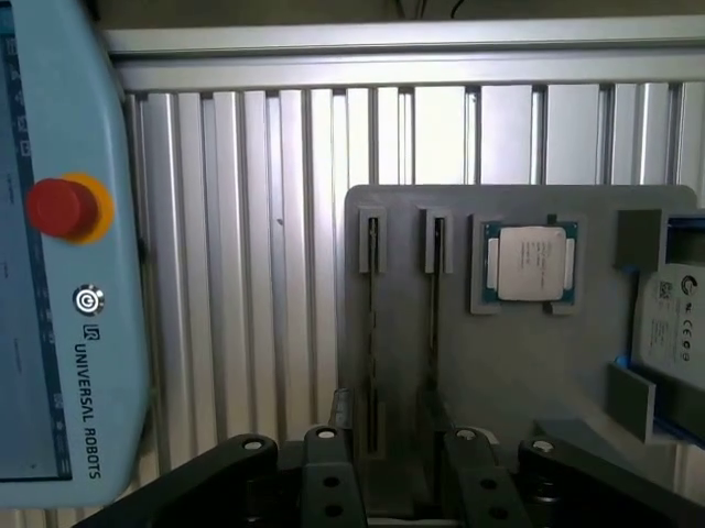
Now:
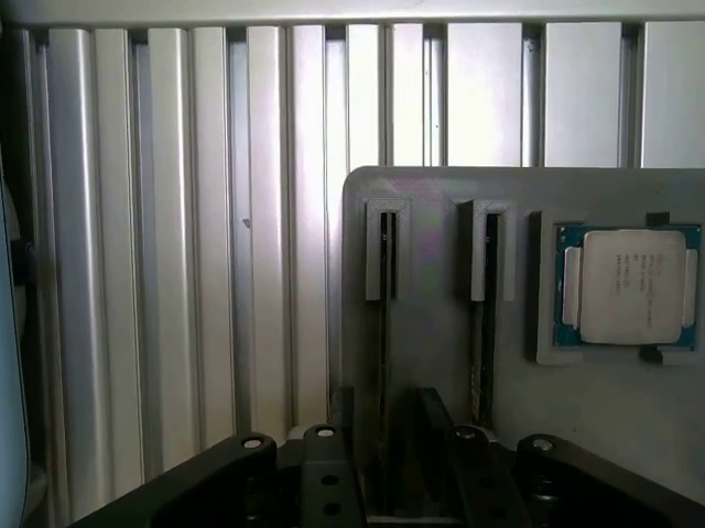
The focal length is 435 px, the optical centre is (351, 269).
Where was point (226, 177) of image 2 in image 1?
[266, 191]
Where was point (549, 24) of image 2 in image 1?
[483, 87]
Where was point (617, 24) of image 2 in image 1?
[529, 86]
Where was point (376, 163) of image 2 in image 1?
[366, 181]
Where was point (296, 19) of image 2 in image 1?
[313, 84]
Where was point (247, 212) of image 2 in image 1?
[281, 215]
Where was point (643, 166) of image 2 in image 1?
[547, 182]
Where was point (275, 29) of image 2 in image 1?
[299, 91]
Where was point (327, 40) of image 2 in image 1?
[333, 97]
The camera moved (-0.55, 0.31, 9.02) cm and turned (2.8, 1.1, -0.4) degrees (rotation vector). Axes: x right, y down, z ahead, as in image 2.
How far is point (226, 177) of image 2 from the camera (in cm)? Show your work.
Match in image 1: (266, 191)
Lens distortion: small
With the camera's turn undone = (266, 191) rotated by (-2.8, -1.1, 0.4) degrees = (258, 212)
Parallax in y = 212 - 177 = 35 px
Pixels from centre = 212 - 269 = -57 px
Depth = (focal length × move down - pixels from centre × move ahead) / parallax = (435 × 0.31 - (-57) × 9.02) / 35 = (134.85 - (-514.14)) / 35 = 648.99 / 35 = 18.5 cm
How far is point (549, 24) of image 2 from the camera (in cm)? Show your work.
Match in image 1: (483, 87)
Lens distortion: small
With the camera's turn undone = (483, 87) rotated by (-2.8, -1.1, 0.4) degrees = (473, 113)
Parallax in y = 113 - 24 = 89 px
Pixels from centre = 113 - 269 = -156 px
Depth = (focal length × move down - pixels from centre × move ahead) / parallax = (435 × 0.31 - (-156) × 9.02) / 89 = (134.85 - (-1407.12)) / 89 = 1541.97 / 89 = 17.3 cm
